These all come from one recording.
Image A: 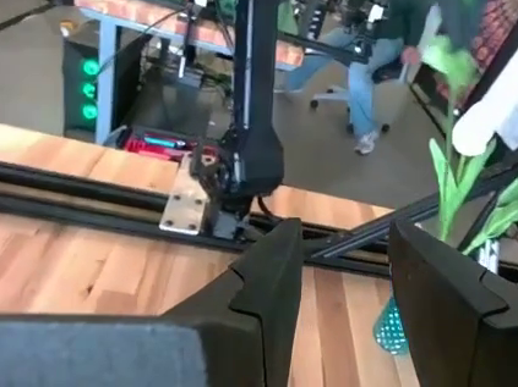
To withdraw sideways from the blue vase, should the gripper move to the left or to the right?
left
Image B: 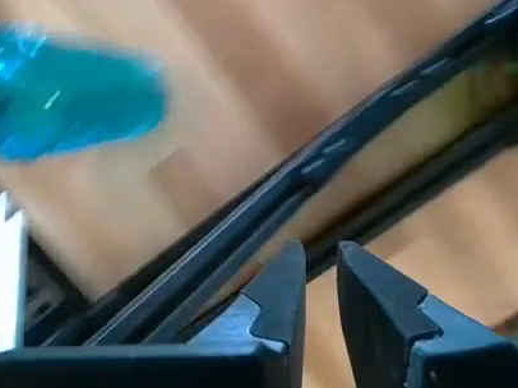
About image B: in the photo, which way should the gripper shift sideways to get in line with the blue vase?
left
